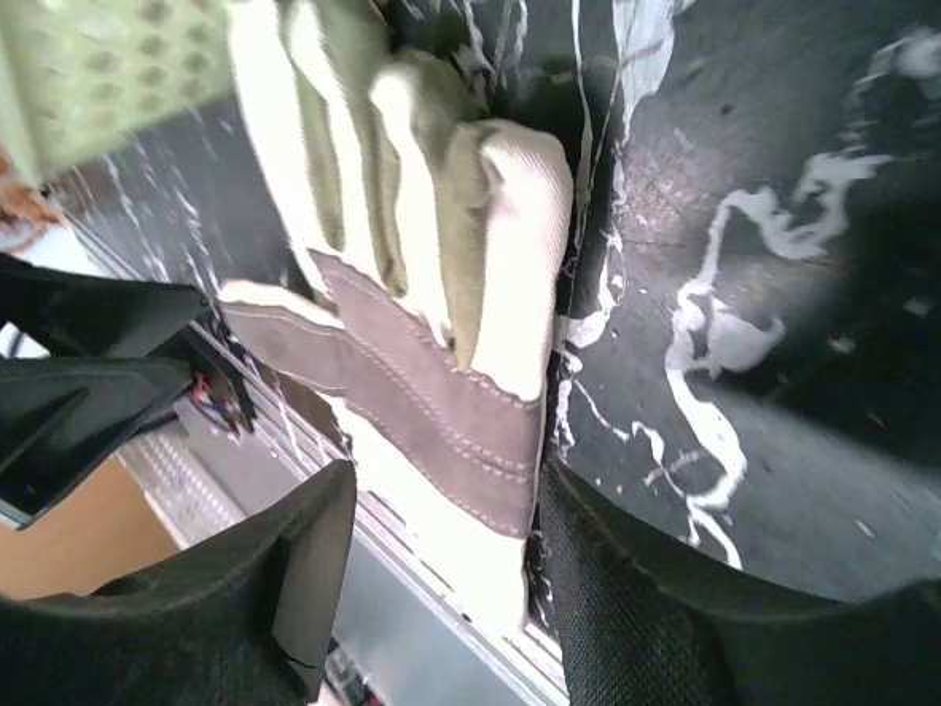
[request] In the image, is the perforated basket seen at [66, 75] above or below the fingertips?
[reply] above
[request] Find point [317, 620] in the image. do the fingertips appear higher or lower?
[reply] higher
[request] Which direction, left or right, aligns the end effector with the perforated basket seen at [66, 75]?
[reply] left
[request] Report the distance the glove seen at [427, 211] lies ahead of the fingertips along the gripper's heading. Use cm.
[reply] 6.1
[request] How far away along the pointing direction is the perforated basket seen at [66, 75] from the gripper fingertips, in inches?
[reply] 3.6
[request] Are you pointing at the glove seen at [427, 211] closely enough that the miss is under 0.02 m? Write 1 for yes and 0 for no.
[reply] 0
